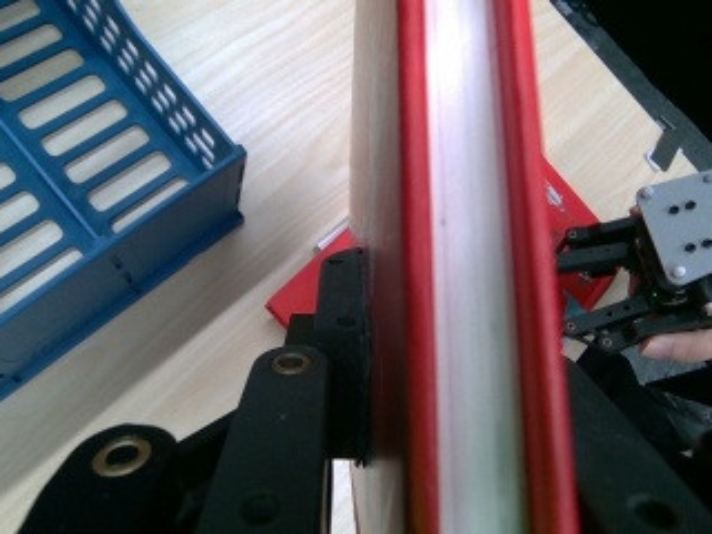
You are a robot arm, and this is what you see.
From where this photo was taken, how far away is the spot at (268, 279)? Don't use digits. thirty-four centimetres
Out of the spot at (285, 183) and the spot at (110, 245), which is closer in? the spot at (110, 245)
Could you estimate how far the spot at (641, 337) is from the camera? Don't use digits. twenty-eight centimetres
Which one is less deep in the scene, the spot at (7, 457) or the spot at (239, 107)? the spot at (7, 457)
